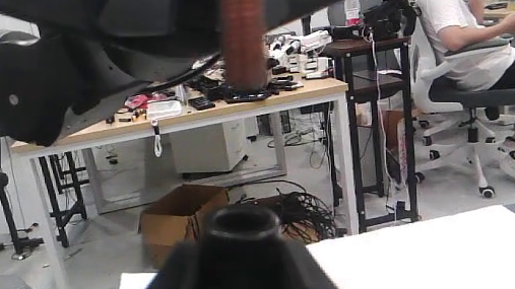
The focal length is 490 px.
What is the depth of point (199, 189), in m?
2.528
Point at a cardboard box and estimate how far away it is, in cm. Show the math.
Pixel: (171, 220)
Edge pixels: (145, 244), (217, 187)
Size in the image = sqrt((217 - 145)^2 + (244 - 187)^2) = 92 px
Real size ≈ 45.7 cm
Depth = focal length * real size / size in the image = 490 * 45.7 / 92 = 243.4 cm
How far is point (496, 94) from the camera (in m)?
2.451
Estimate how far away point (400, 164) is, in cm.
258.1
